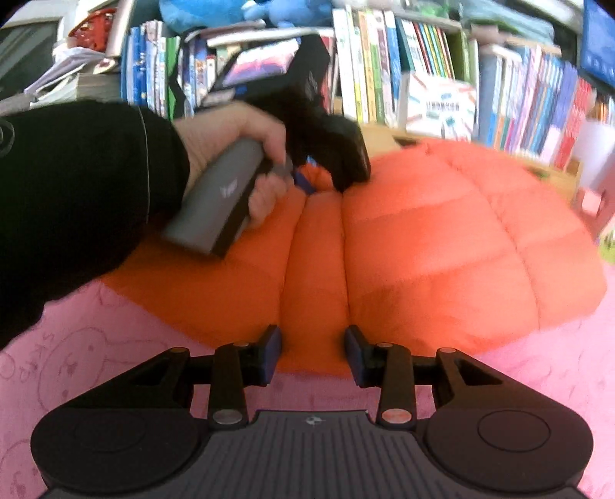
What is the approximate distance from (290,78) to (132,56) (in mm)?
389

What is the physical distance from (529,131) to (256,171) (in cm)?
50.0

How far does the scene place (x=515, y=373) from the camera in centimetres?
15.7

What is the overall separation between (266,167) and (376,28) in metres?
0.373

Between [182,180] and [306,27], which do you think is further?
[306,27]

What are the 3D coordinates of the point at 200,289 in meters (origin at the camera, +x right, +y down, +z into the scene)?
(-0.065, 0.014, 0.158)

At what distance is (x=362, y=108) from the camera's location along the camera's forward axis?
0.425 meters

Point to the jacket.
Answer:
(442, 238)

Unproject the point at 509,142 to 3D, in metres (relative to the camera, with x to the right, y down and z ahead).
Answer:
(0.335, -0.212, 0.377)

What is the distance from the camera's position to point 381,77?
1.274 feet

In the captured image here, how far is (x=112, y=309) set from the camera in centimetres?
18.1

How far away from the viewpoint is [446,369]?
7.7 cm

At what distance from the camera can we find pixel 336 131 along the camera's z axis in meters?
0.189

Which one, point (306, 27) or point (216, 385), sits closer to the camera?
point (216, 385)

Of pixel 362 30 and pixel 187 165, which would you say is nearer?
pixel 187 165

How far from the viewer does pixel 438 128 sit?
1.208 feet

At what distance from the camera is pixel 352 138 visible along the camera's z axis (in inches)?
7.77

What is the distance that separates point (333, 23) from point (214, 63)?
20.2 cm
